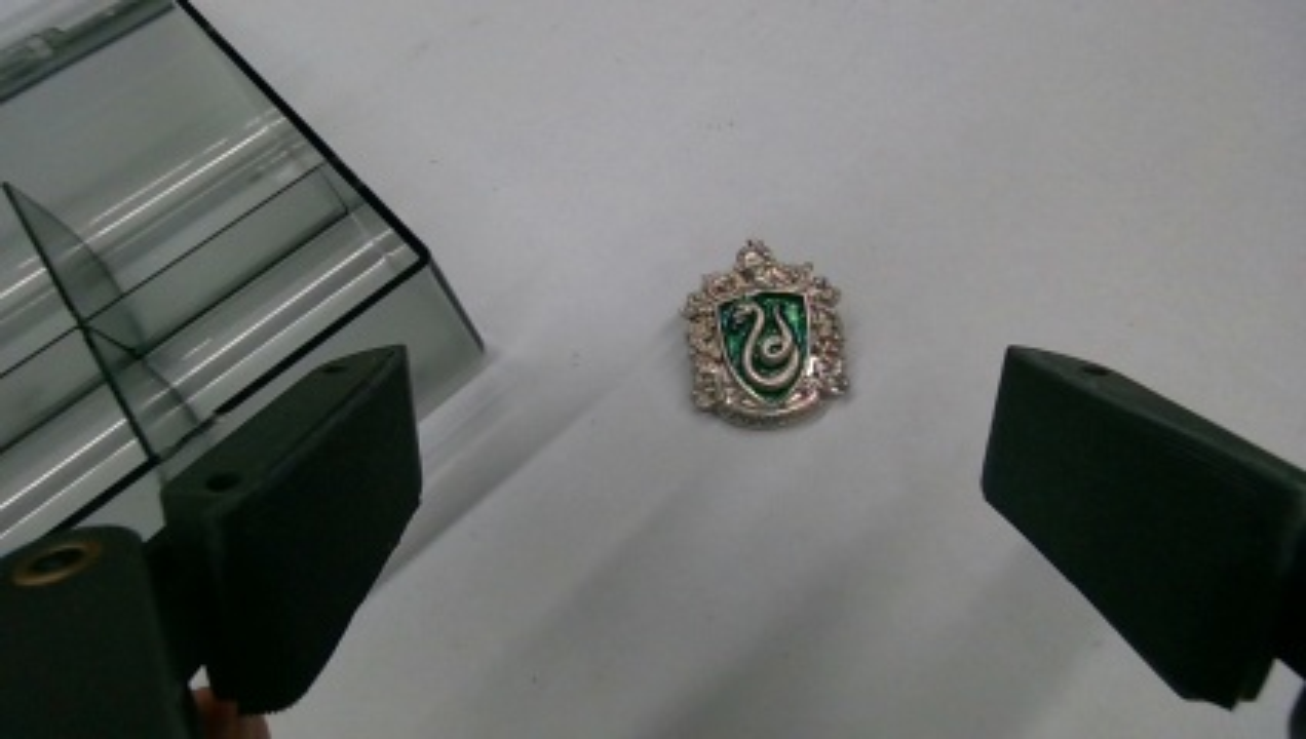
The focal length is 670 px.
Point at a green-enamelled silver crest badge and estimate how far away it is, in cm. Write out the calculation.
Position in the image: (759, 315)
Edge pixels: (755, 241), (775, 427)
Size in the image = √((775 − 755)² + (427 − 241)²) = 187 px
Real size ≈ 4.2 cm
Distance = focal length × real size ÷ size in the image = 670 × 4.2 ÷ 187 = 15.0 cm
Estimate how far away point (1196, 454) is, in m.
0.066
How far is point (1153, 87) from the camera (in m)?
0.173
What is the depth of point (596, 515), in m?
0.137
